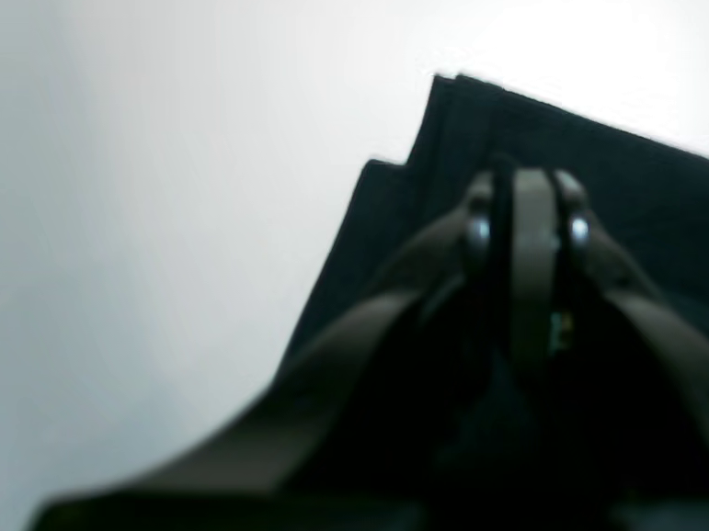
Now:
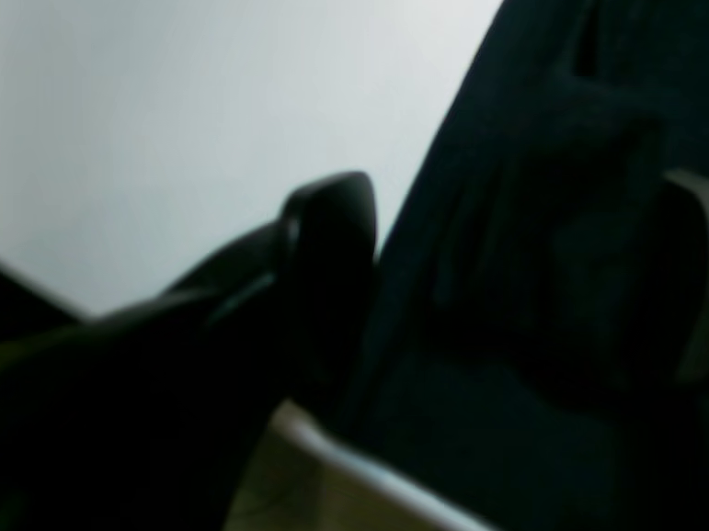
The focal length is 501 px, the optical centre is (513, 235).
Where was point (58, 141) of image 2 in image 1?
out of view
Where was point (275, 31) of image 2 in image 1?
[80, 316]
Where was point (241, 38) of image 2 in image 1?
[51, 323]
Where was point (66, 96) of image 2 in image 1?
out of view
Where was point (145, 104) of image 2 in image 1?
out of view
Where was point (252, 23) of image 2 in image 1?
[61, 311]
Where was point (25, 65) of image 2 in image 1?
out of view
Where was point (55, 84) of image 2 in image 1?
out of view
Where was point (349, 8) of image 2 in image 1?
[143, 292]
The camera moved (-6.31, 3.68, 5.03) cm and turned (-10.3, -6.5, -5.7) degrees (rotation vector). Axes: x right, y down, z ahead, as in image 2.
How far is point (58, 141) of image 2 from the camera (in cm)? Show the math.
Match in image 1: out of view, so can't triangulate
Estimated depth: about 13.6 cm
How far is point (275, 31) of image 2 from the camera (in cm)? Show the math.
Match in image 1: (80, 316)
Lens distortion: small
With the camera's turn undone = (80, 316) rotated by (10.3, 6.5, 5.7) degrees = (172, 186)
Parallax in y = 186 - 31 = 155 px
Pixels from centre = 186 - 235 = -49 px
Depth = (focal length * move down - pixels from centre * move ahead) / parallax = (501 * 3.68 - (-49) * 5.03) / 155 = (1843.68 - (-246.47)) / 155 = 2090.15 / 155 = 13.5 cm
